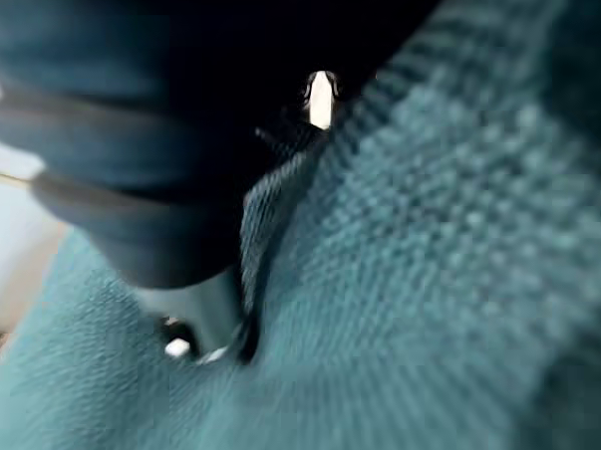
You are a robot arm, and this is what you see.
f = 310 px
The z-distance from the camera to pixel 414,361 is 2.4 inches.
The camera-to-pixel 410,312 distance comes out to 2.5 inches.
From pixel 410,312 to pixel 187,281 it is 2.2 inches.
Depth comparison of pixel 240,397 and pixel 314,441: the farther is pixel 240,397.
